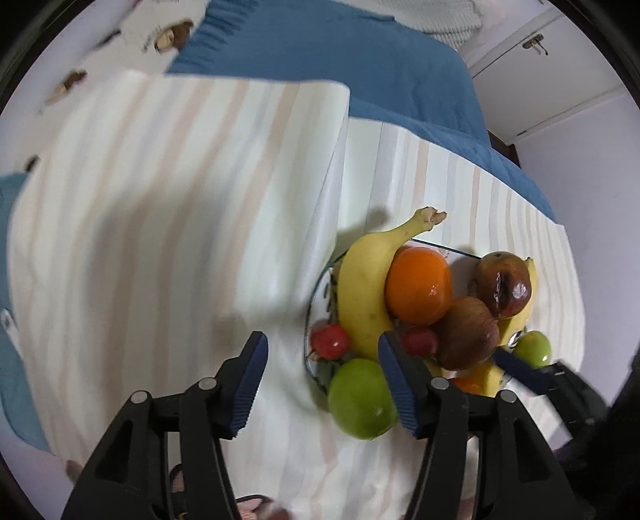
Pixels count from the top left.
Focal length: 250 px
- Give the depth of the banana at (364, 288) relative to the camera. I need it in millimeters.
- Approx. 163 mm
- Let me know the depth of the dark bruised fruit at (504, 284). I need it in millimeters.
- Approx. 159 mm
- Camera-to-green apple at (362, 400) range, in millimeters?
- Approx. 131 mm
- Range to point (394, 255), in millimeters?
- Approx. 165 mm
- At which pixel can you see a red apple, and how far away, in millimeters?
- (466, 334), 157 mm
